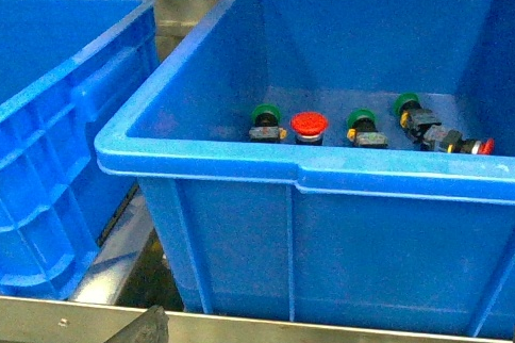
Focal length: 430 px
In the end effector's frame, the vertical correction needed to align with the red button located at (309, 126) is 8 cm down.
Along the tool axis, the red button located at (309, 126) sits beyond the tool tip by 43 cm.
